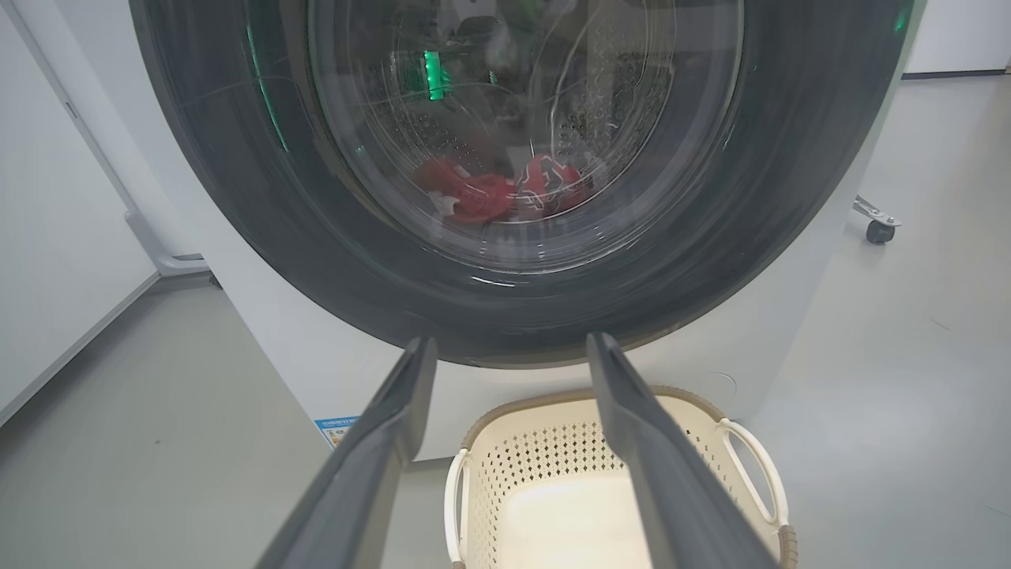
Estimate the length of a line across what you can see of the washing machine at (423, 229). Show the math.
Physical size ~ 54.9 cm
Edge pixels: (192, 229), (840, 229)
Size in the image = 840 - 192 = 648 px
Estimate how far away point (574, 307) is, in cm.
33.3
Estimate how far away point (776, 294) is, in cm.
37.4
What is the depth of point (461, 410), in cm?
44.7
